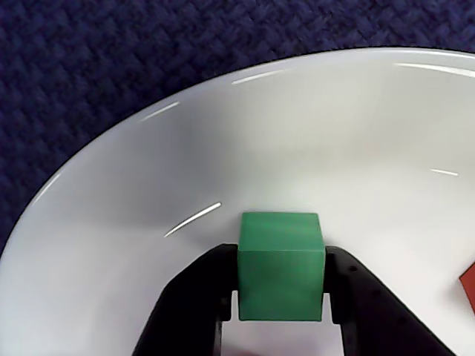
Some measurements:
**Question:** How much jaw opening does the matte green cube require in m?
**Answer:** 0.02 m.

